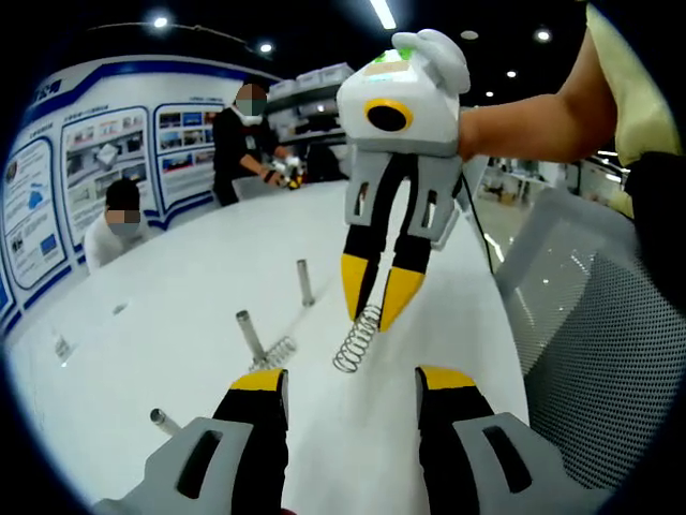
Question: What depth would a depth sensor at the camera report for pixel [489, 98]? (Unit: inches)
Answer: 128.1 inches

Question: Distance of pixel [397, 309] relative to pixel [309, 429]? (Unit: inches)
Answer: 4.4 inches

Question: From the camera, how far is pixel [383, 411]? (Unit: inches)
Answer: 5.7 inches

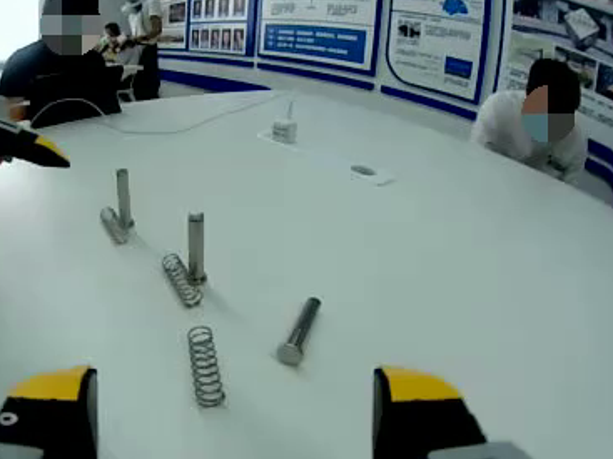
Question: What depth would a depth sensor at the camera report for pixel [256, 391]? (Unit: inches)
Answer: 7.4 inches

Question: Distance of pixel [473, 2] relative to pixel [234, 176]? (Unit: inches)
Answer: 79.8 inches

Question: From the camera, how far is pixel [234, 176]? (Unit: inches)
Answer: 18.2 inches

